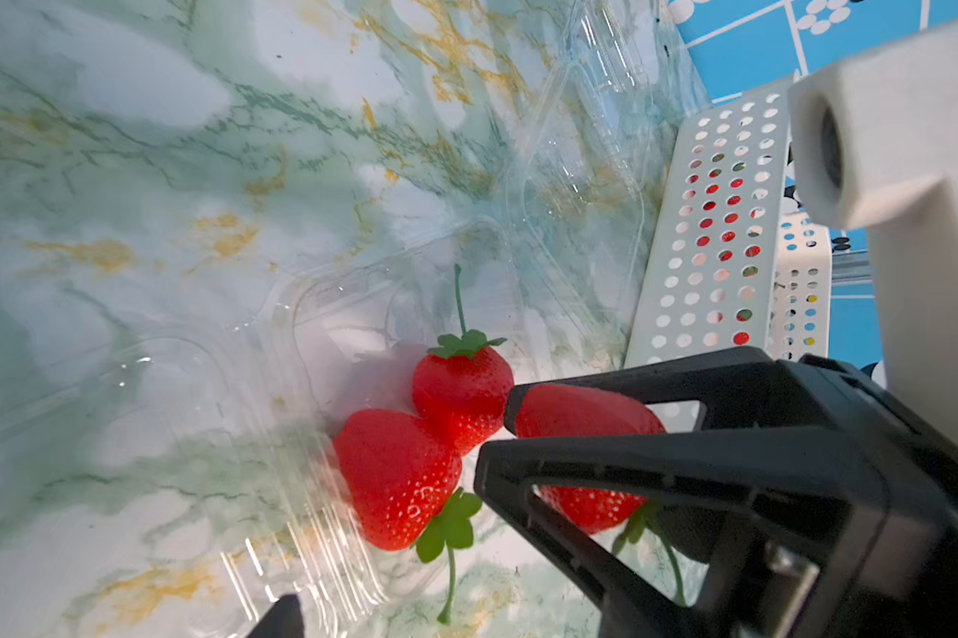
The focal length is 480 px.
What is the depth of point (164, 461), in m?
0.131
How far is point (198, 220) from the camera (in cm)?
13.8
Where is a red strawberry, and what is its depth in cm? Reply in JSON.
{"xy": [402, 466], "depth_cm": 15.3}
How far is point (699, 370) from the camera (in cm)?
14.8
